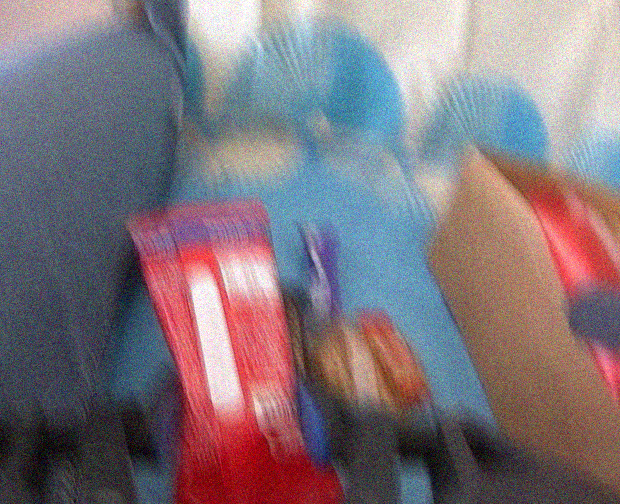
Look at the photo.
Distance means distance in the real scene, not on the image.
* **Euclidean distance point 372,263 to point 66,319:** 12 in
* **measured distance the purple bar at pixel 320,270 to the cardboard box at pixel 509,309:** 6 in
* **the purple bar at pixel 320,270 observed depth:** 14 in
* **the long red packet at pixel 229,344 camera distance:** 6 in
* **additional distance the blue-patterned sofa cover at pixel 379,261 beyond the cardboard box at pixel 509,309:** 5 in
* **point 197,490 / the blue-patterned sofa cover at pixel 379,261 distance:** 13 in
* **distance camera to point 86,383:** 8 in
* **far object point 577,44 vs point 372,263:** Point 577,44
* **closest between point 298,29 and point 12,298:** Point 12,298
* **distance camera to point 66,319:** 7 in
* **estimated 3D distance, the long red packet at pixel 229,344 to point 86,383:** 4 in
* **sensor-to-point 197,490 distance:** 5 in
